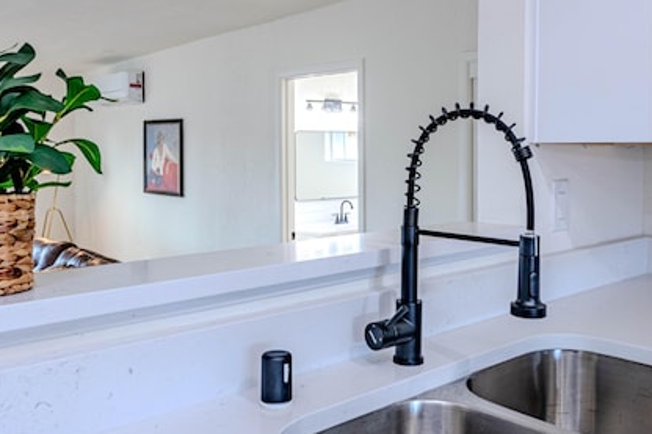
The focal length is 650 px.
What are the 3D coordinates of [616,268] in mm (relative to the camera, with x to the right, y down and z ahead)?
(813, 145, 1798)

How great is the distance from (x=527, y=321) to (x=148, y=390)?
2.70 ft

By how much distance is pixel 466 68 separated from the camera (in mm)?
3241

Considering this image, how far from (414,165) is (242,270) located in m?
0.45

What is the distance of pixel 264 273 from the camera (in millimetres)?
1039

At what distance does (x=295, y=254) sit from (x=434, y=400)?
339 millimetres

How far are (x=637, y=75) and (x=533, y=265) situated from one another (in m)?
0.45

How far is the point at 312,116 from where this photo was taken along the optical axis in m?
5.90

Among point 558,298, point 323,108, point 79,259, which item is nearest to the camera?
point 558,298

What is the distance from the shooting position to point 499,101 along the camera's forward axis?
1592 millimetres

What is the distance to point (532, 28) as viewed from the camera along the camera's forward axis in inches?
59.5

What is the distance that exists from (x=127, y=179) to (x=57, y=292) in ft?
19.0

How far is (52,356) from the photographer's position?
83 centimetres

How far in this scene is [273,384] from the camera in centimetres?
95

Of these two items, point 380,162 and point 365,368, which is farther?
point 380,162

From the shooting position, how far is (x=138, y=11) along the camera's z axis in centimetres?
429

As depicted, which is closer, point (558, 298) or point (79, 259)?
point (558, 298)

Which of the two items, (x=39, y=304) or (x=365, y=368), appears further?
(x=365, y=368)

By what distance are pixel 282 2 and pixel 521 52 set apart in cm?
269

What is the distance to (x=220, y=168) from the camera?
508cm

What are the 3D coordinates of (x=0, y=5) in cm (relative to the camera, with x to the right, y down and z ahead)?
(-199, -130, 408)

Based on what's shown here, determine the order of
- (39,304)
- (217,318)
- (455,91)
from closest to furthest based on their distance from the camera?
(39,304) < (217,318) < (455,91)

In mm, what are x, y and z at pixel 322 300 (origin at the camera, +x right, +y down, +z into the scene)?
(-6, 142, 1124)
